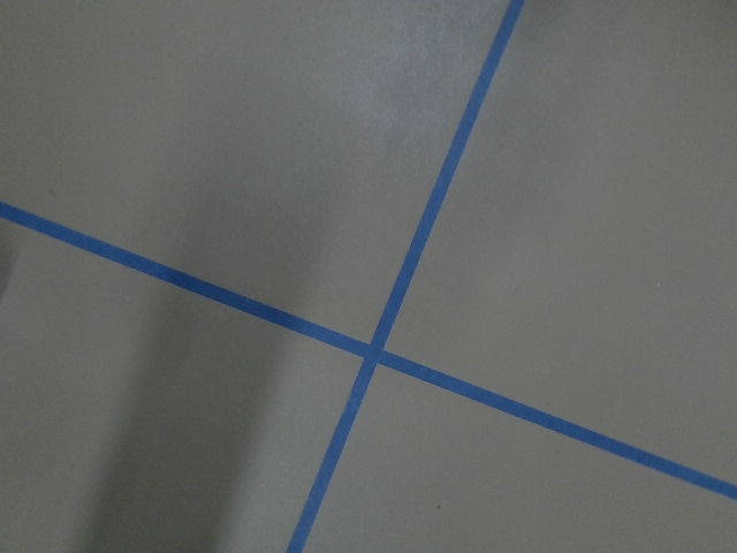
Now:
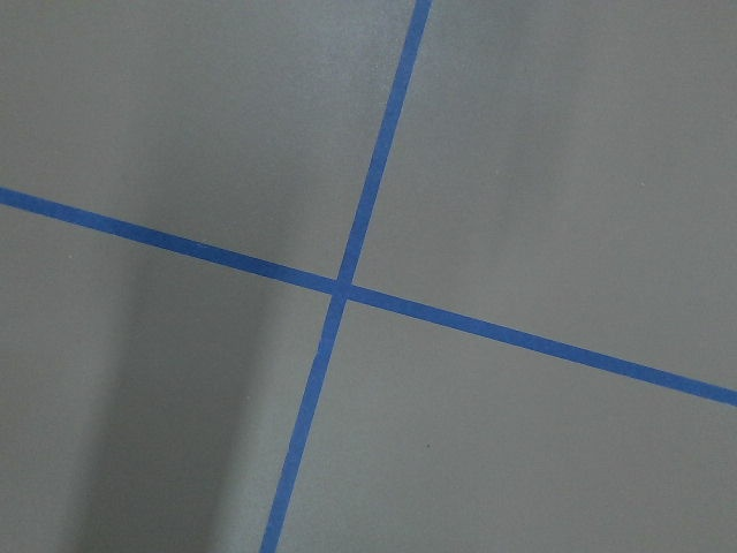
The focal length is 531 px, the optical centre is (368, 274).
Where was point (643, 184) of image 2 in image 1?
[658, 283]
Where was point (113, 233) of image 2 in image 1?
[170, 281]
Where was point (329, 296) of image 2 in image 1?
[362, 359]
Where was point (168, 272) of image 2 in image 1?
[217, 322]
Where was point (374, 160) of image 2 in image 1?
[416, 238]
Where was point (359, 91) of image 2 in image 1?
[409, 174]
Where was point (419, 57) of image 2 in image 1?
[466, 148]
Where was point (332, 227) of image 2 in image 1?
[371, 295]
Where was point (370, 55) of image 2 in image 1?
[421, 142]
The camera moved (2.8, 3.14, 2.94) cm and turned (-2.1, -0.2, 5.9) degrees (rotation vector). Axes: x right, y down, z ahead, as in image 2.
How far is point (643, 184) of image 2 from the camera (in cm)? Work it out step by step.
Match in image 1: (658, 283)
Lens distortion: small
Without the rotation = (658, 283) rotated by (2.1, 0.2, -5.9) degrees = (659, 234)
Shift in y = 234 - 184 = 50 px
Pixels from centre = 234 - 274 = -40 px
Depth = (focal length * move down - pixels from centre * move ahead) / shift = (531 * 3.14 - (-40) * 2.94) / 50 = (1667.34 - (-117.6)) / 50 = 1784.94 / 50 = 35.7 cm
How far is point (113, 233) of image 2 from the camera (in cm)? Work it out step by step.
Match in image 1: (170, 281)
Lens distortion: small
Without the rotation = (170, 281) rotated by (2.1, 0.2, -5.9) degrees = (173, 282)
Shift in x = 173 - 113 = 60 px
Pixels from centre = 173 - 368 = -195 px
Depth = (focal length * move right - pixels from centre * move ahead) / shift = (531 * 2.8 - (-195) * 2.94) / 60 = (1486.8 - (-573.3)) / 60 = 2060.1 / 60 = 34.3 cm
